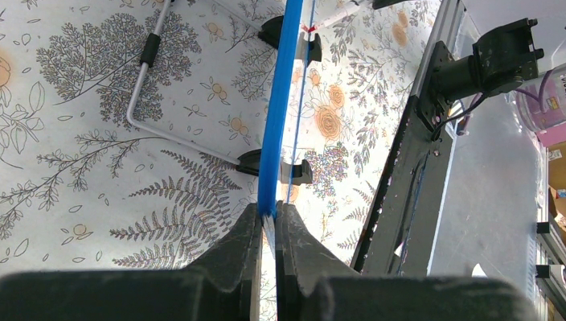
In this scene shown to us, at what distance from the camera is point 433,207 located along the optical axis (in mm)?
516

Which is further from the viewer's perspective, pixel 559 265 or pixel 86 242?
pixel 559 265

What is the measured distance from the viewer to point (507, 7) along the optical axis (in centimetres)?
75.8

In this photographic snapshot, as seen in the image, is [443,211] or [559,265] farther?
[559,265]

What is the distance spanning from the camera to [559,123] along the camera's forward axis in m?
0.859

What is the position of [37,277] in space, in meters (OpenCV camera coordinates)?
(-0.024, 0.011, 0.033)

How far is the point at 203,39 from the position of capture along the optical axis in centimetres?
31.9

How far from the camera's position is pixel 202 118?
0.301 meters

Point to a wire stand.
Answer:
(146,52)

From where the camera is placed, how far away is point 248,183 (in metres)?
0.317

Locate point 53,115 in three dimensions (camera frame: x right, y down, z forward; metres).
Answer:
(-0.154, -0.030, 0.229)

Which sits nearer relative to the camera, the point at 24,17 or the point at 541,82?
the point at 24,17

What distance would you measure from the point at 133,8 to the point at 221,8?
3.49 inches

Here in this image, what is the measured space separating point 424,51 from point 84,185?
0.576 metres

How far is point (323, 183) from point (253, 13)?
19.6 centimetres

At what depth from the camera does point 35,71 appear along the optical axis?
8.96 inches

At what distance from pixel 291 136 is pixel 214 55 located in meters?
0.111

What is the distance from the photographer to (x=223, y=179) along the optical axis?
0.302 metres
